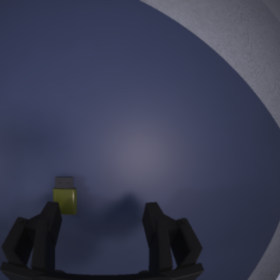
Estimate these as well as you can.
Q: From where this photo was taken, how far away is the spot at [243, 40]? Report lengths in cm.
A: The spot at [243, 40] sits about 147.5 centimetres away.
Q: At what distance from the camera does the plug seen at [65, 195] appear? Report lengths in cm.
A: 11.1 centimetres from the camera.
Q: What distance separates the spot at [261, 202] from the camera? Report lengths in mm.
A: About 199 millimetres from the camera.
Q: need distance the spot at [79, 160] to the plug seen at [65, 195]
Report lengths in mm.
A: I get 30 millimetres.
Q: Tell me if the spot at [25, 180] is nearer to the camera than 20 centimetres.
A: Yes
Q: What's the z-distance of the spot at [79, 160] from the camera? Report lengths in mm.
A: About 125 millimetres from the camera.
